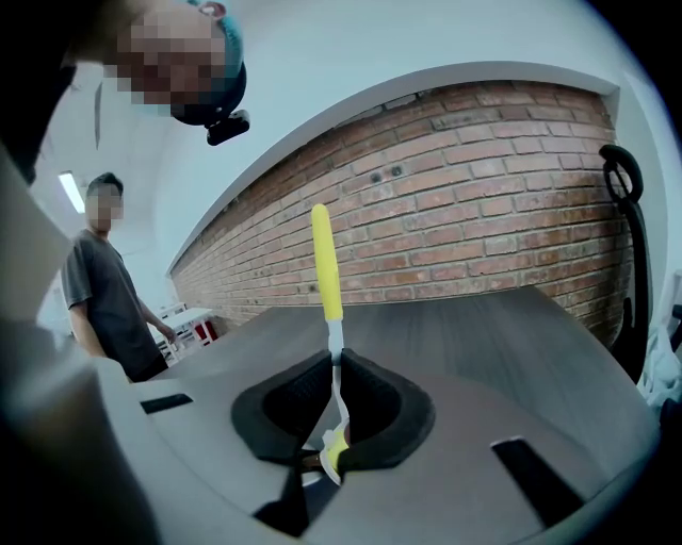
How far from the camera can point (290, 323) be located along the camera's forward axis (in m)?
0.62

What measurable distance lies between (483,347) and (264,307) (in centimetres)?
103.1

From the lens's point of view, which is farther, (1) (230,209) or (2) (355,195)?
(1) (230,209)

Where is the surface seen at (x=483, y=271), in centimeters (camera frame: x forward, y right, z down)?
(41.3, 44.8, 0.7)

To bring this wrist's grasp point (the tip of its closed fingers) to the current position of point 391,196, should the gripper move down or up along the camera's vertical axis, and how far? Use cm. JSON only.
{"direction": "up", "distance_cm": 29.1}

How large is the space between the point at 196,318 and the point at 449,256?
177.0 centimetres

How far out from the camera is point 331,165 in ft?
1.75

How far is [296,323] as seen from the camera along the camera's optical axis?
609mm

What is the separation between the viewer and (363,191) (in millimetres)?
514

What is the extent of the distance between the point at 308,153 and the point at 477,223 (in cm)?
65.3

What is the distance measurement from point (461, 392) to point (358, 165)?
2.134 ft

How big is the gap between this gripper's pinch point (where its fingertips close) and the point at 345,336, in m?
0.36

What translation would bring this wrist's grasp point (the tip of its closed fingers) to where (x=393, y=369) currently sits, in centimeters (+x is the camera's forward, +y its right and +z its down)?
(17.3, 11.0, 14.5)

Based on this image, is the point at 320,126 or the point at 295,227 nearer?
the point at 320,126

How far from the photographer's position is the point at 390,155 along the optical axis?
444 millimetres

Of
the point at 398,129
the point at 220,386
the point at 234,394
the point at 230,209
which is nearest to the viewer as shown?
the point at 234,394

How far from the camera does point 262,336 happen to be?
549 mm

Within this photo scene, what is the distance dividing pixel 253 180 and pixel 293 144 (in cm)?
29.5

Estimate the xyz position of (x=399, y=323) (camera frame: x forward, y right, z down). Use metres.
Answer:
(0.437, 0.165, 0.154)

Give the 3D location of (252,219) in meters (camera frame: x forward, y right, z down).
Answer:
(0.786, -0.487, -0.272)

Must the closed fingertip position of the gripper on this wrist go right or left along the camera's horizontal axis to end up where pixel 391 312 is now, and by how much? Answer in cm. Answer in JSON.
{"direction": "right", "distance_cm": 17.0}

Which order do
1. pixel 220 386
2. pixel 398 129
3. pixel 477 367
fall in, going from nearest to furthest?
pixel 477 367, pixel 220 386, pixel 398 129

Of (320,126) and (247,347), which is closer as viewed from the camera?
(320,126)

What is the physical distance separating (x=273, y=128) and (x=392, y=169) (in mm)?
448

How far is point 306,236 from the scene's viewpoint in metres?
0.66

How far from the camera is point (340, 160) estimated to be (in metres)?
0.52

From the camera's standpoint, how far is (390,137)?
42.5 cm
